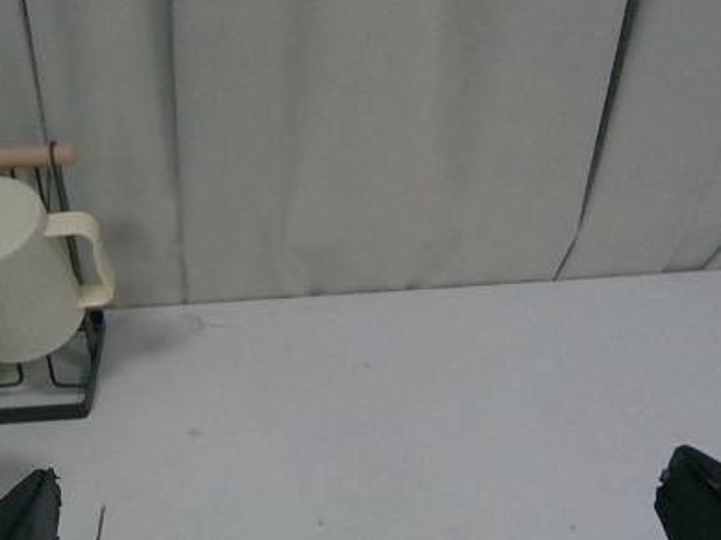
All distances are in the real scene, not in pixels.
Distance (point [720, 23], point [540, 511]) = 373 mm
sensor-to-point [43, 513] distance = 88 mm
closest to lens, point [364, 52] or point [345, 492] = point [345, 492]
